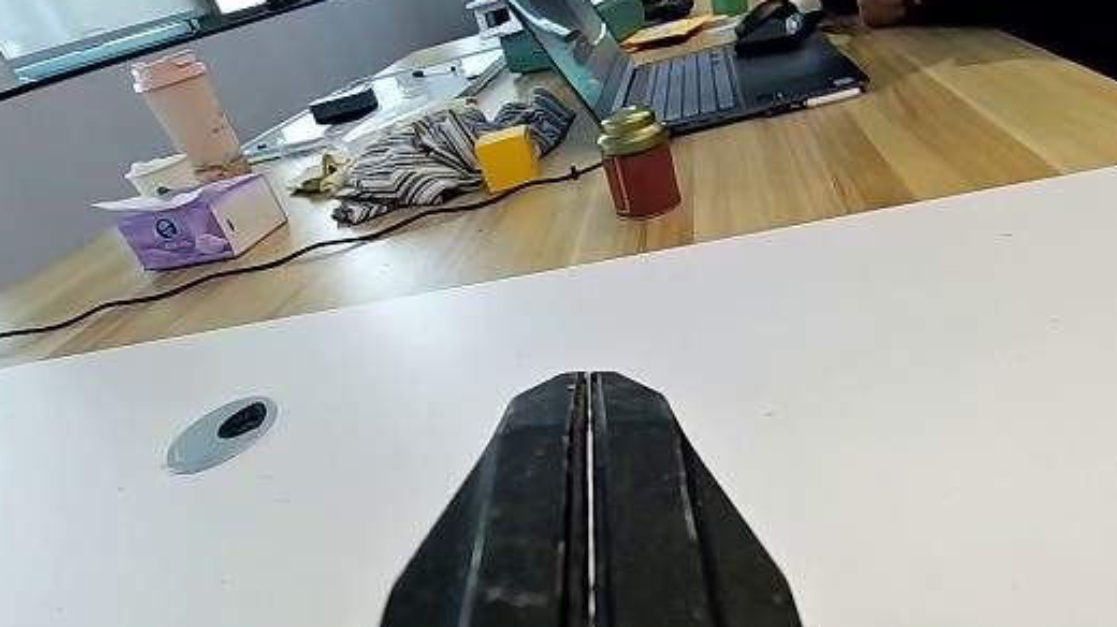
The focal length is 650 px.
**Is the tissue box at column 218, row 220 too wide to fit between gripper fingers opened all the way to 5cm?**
Yep.

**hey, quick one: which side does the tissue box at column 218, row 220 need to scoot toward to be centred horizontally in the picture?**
Right.

